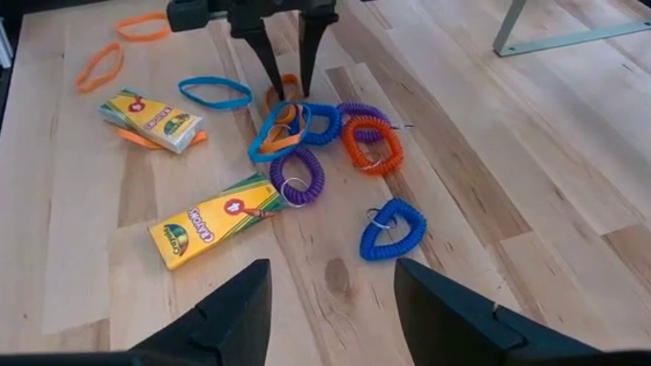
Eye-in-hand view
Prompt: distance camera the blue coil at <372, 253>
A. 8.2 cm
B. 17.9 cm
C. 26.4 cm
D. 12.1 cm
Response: C

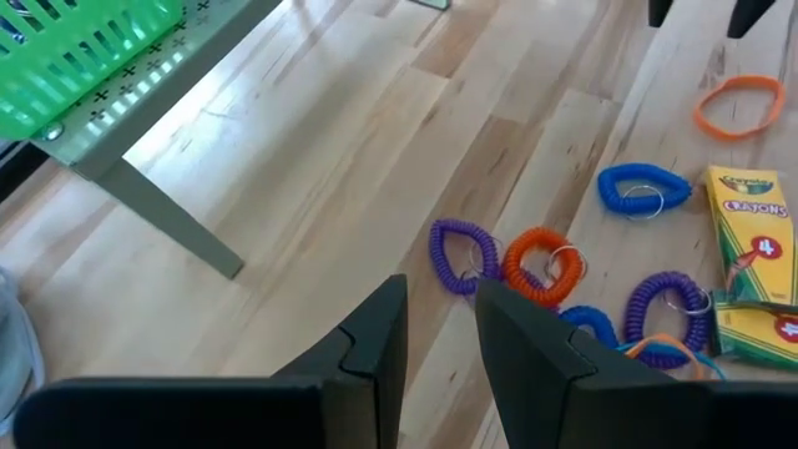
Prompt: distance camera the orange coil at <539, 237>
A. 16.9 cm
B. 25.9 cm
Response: B

